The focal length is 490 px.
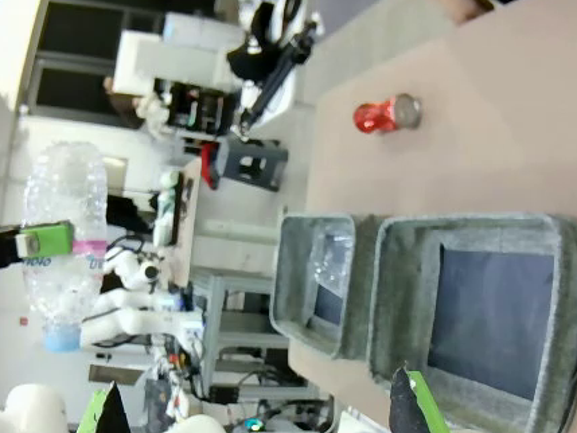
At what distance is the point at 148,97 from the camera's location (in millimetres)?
4746

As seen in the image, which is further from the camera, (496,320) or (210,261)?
(210,261)

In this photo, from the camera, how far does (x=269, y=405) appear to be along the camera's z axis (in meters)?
2.436

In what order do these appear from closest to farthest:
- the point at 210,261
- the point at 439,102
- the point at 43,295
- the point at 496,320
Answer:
the point at 43,295 < the point at 496,320 < the point at 439,102 < the point at 210,261

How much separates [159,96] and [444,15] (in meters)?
3.332

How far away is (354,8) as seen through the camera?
2989 mm

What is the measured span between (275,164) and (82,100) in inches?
116.84

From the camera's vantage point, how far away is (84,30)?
530.4cm

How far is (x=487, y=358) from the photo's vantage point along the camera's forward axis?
52.8cm

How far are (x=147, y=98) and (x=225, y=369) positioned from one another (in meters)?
3.199

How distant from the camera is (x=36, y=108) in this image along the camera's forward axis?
5158 millimetres

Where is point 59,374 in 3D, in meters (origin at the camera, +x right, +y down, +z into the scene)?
(-2.602, 1.780, 5.010)

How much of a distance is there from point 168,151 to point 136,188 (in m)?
0.587

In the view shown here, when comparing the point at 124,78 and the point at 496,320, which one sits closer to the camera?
the point at 496,320

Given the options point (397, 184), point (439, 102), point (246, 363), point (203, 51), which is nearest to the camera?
point (439, 102)

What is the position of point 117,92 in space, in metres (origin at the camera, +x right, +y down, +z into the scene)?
(-1.814, -1.376, 5.017)

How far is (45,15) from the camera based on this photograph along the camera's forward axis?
16.751 feet

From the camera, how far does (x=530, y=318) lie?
1.569 ft

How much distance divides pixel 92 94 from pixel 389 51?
4.055 meters

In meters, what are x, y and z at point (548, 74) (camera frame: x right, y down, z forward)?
(0.300, -0.168, 0.501)

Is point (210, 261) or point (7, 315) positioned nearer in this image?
point (210, 261)

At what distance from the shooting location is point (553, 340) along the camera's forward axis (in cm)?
38.2

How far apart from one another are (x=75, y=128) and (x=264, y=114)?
14.104 ft
